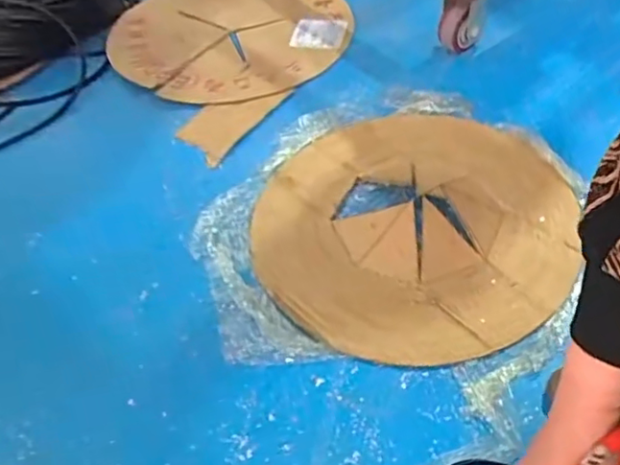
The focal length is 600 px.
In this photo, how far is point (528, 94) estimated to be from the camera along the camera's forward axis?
0.998 metres

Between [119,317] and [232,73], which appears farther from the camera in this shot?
[232,73]

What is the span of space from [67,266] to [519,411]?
0.646 m

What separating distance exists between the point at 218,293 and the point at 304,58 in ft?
1.775

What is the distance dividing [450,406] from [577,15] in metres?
0.878

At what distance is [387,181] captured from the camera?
907mm

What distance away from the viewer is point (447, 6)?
1.078 m

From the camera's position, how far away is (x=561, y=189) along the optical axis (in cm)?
86.6

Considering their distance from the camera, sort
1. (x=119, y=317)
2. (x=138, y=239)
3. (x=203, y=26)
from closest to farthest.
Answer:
1. (x=119, y=317)
2. (x=138, y=239)
3. (x=203, y=26)

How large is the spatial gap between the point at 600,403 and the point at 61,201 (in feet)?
2.782

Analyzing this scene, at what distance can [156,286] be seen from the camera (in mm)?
846

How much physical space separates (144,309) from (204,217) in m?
0.159

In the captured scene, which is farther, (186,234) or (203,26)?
(203,26)

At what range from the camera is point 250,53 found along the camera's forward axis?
3.891 feet

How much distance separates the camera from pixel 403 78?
42.43 inches

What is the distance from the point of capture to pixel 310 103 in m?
1.057

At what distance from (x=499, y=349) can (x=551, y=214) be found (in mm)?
248

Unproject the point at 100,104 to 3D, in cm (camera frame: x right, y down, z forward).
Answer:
(-34.9, -21.9, 111.1)

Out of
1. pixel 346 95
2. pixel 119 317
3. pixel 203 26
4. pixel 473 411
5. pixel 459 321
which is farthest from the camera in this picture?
pixel 203 26

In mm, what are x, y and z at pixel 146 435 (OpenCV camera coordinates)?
(-176, 227, 706)

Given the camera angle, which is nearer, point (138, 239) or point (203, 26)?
point (138, 239)

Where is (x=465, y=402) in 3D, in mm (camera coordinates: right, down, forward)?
(180, 195, 665)

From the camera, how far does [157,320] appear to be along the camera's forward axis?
0.816 meters
